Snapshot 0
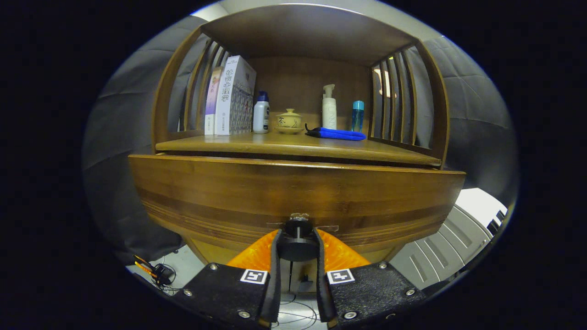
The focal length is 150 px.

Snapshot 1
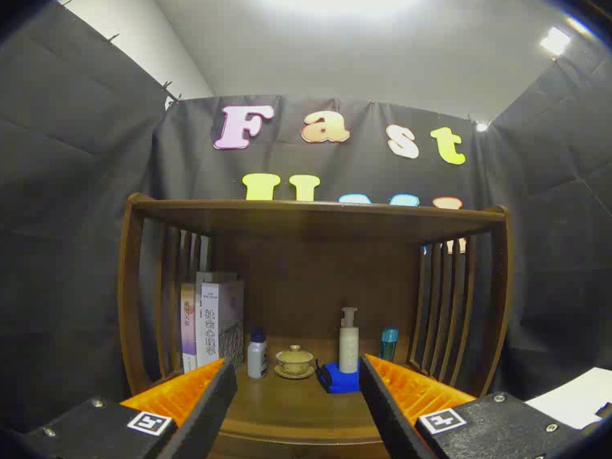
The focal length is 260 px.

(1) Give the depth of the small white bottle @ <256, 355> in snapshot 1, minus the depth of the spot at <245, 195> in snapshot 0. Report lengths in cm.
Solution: 32.9 cm
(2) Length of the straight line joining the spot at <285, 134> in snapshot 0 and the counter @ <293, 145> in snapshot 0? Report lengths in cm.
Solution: Around 19.6 cm
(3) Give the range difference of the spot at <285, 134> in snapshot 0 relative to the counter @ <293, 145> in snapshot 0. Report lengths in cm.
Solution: Around 18.2 cm
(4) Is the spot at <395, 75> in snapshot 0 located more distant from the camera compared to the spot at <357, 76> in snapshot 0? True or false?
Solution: False
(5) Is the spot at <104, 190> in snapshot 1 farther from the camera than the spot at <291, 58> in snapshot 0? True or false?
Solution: True
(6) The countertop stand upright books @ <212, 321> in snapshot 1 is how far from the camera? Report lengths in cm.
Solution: Around 41.1 cm
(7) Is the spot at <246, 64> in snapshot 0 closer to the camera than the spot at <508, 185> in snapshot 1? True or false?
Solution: True
